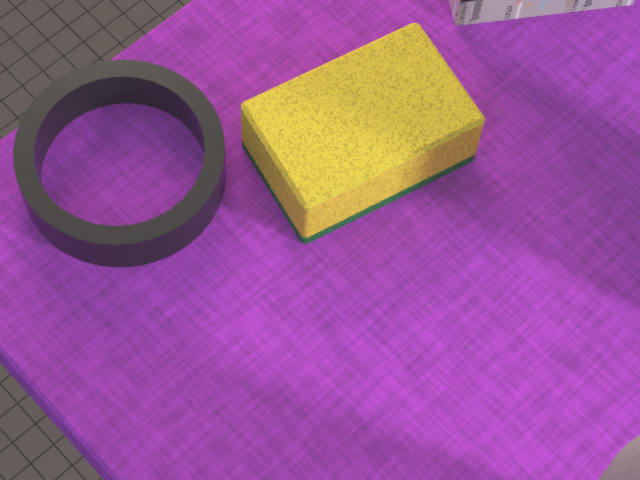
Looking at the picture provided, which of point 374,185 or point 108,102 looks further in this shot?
point 108,102

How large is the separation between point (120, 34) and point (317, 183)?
3.642 feet

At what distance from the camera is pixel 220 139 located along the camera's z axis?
66.7 centimetres

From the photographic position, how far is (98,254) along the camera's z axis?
653 millimetres

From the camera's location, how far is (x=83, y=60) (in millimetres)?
1691

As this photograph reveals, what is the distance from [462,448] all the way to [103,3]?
119.3 centimetres

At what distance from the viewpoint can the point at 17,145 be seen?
662 millimetres

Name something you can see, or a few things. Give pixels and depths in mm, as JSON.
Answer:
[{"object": "sponge", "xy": [360, 132], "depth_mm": 654}]

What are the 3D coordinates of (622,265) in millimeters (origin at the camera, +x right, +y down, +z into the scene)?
(137, 12, 673)

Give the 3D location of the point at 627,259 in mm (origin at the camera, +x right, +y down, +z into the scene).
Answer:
(140, 9, 674)

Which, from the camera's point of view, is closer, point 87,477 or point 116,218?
point 116,218

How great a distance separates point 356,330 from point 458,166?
0.094 m

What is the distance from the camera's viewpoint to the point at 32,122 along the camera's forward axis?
667 millimetres

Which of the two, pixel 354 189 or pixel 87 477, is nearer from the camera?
pixel 354 189

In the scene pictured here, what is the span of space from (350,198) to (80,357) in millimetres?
137

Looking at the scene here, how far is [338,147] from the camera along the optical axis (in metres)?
0.650

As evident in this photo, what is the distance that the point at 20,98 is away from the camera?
1.667m

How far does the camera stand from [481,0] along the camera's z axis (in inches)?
27.87
